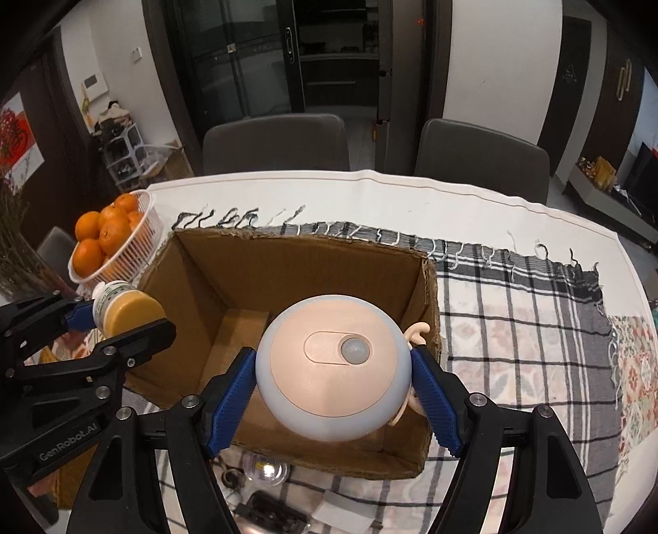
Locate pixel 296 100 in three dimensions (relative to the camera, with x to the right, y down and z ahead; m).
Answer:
(-0.200, -0.995, 1.114)

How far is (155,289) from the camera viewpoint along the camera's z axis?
18.7 centimetres

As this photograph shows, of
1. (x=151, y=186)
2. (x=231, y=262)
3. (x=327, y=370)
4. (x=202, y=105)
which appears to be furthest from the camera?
(x=202, y=105)

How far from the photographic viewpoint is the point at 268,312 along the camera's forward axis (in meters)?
0.302

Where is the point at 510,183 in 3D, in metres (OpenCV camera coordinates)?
(0.429, -0.240, 0.466)

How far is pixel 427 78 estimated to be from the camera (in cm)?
91.2

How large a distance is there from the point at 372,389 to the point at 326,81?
3.377 metres

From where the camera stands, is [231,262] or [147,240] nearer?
[231,262]

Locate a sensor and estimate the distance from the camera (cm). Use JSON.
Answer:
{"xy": [355, 351], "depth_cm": 9.7}

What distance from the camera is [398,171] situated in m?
1.545

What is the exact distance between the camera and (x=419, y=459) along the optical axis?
0.101 metres

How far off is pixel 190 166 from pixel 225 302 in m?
1.635

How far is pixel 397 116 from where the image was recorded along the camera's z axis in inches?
47.76

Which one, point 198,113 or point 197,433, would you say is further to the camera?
point 198,113

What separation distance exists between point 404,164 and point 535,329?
1.481 meters

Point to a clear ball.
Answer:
(265,468)

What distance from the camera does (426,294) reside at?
168 millimetres

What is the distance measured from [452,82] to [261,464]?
1.418 meters

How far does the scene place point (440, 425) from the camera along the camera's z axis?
7.3 centimetres
